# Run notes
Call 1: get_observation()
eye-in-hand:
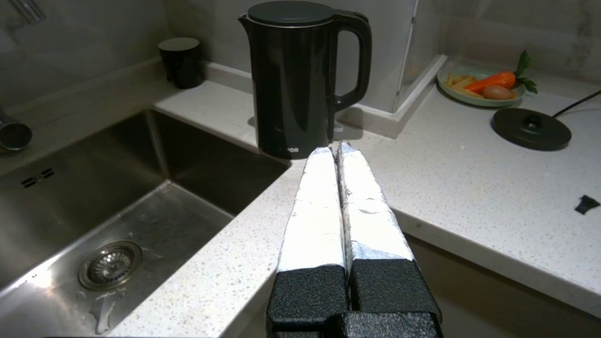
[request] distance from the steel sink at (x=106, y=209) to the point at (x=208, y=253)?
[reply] 42.5cm
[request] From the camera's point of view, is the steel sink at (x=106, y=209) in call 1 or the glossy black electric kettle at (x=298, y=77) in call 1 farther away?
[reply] the steel sink
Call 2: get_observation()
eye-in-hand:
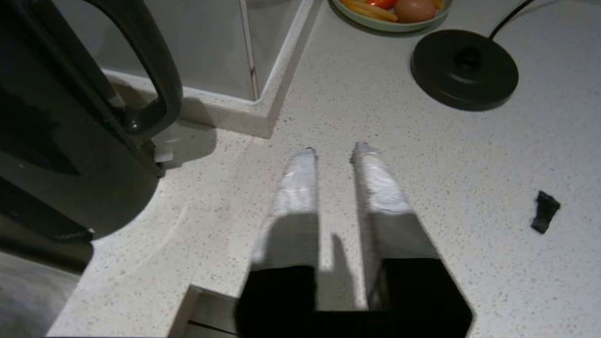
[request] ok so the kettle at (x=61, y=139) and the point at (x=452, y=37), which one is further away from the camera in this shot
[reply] the point at (x=452, y=37)
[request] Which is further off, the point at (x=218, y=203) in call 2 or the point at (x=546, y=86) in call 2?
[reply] the point at (x=546, y=86) in call 2
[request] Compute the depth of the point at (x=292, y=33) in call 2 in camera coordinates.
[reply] 40.4cm
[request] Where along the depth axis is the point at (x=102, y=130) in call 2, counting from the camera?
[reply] 24.8cm
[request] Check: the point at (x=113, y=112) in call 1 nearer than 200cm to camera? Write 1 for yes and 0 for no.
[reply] 1
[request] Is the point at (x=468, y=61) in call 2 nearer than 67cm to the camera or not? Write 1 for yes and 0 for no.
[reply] 1
